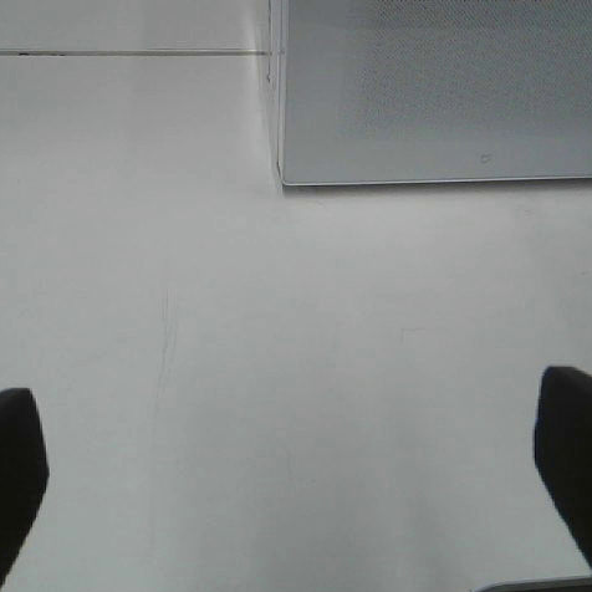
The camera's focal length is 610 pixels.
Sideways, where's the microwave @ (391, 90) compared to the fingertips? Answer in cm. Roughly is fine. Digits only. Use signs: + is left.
-8

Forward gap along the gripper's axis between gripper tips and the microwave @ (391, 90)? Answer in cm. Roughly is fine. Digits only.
38

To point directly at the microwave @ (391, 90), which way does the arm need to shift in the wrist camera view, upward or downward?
up

